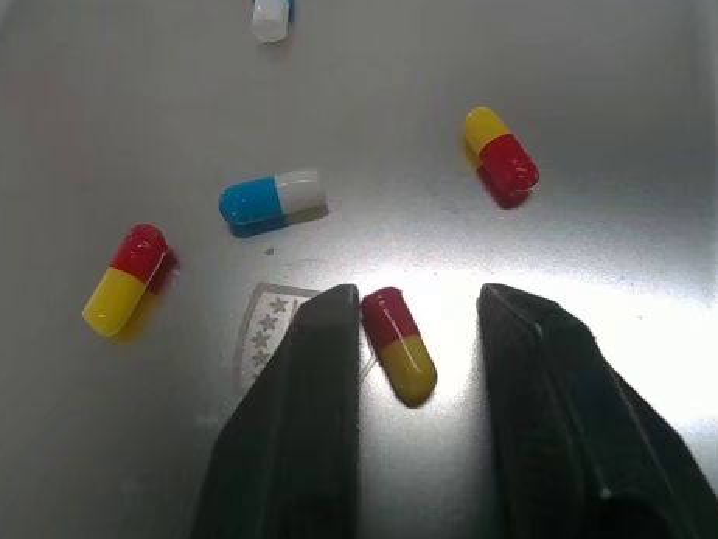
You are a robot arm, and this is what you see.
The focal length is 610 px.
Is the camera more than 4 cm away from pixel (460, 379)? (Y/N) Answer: Y.
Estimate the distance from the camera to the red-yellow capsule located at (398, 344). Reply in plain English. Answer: I'd estimate 9.8 cm.
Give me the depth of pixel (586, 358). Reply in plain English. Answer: The depth is 7.2 cm.
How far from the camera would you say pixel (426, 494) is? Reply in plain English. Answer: 9.6 cm.
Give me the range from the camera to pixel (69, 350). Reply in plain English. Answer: Roughly 11.1 cm from the viewpoint.
